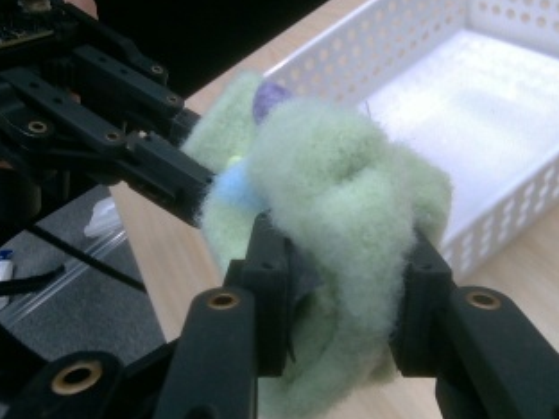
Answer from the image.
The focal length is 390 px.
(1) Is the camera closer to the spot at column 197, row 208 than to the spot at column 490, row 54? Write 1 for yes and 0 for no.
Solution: 1
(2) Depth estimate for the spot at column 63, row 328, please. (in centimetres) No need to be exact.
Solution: In camera coordinates, the spot at column 63, row 328 has a depth of 124 cm.
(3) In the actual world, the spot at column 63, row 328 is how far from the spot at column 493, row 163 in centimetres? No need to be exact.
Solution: The distance of the spot at column 63, row 328 from the spot at column 493, row 163 is about 134 cm.
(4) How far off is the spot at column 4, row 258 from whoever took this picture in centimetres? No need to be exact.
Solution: The distance from the camera to the spot at column 4, row 258 comes out to 155 cm.
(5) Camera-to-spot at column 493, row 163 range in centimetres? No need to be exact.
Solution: The depth of the spot at column 493, row 163 is 28 cm.
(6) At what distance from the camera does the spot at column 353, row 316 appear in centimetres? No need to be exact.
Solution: From the viewpoint of this photo, the spot at column 353, row 316 is 8 cm away.
